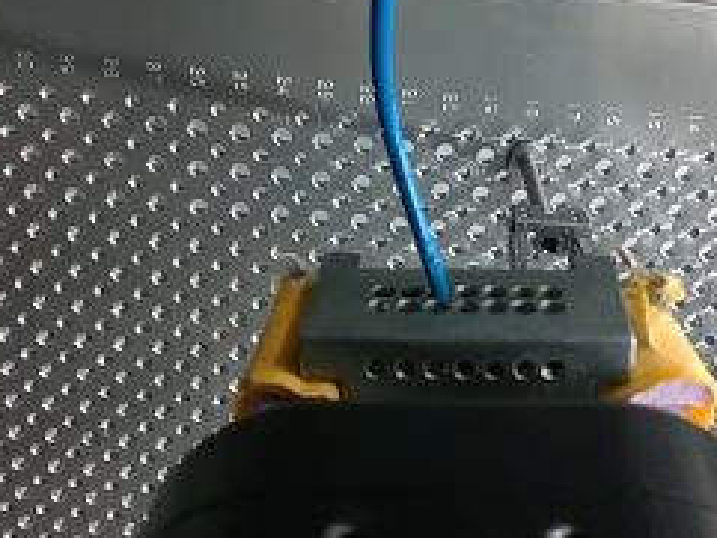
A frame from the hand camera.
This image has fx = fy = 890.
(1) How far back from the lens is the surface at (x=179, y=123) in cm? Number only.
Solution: 46.9
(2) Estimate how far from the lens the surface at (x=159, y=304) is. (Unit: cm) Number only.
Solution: 50.9
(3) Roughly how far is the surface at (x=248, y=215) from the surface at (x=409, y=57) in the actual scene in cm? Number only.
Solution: 11.9
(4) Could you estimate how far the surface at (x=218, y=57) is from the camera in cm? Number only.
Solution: 45.5
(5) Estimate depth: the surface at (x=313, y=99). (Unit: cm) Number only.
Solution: 45.8
